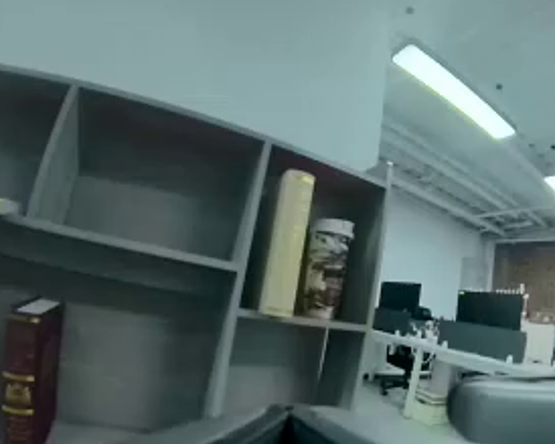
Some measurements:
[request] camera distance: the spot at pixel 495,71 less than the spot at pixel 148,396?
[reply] no
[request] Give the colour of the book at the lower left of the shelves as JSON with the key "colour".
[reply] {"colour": "dark red"}
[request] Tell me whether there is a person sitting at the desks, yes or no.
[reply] No, nobody is visible there.
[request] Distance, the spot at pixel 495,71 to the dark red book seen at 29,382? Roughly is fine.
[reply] About 3.03m, straight-line.
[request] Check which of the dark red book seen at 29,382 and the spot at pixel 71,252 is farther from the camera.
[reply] Looks like the spot at pixel 71,252.
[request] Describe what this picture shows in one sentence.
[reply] A grey shelving unit holds a few items, including books and a patterned cup with a lid, with an office area of desks and monitors in the background.
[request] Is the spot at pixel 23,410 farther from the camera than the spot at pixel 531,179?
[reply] no
